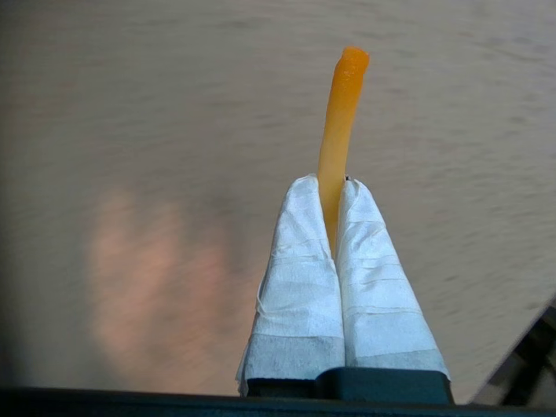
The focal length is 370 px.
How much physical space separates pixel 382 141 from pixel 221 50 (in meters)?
0.07

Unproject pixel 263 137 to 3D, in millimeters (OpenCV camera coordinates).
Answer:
(-6, -31, 161)

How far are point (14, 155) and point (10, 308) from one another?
0.10 metres

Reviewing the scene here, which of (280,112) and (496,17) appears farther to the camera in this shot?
(280,112)

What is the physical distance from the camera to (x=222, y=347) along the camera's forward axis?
0.22 meters

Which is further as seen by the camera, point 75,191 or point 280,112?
point 75,191

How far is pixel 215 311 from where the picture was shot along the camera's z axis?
211mm

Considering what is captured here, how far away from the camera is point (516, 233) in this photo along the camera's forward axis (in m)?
0.16

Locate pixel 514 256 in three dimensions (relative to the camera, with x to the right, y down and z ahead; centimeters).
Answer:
(10.5, 2.1, 16.1)

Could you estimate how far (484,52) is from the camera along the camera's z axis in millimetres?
126

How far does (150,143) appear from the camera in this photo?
17.0 cm

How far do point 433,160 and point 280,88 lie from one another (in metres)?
0.07

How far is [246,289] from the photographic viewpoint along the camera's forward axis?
7.91 inches

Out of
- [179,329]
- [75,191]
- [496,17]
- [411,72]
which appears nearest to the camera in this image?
[496,17]

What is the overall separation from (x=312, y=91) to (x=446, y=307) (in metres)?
0.12

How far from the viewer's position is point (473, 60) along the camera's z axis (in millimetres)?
129

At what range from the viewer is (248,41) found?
0.14 metres

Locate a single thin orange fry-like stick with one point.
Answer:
(340, 116)
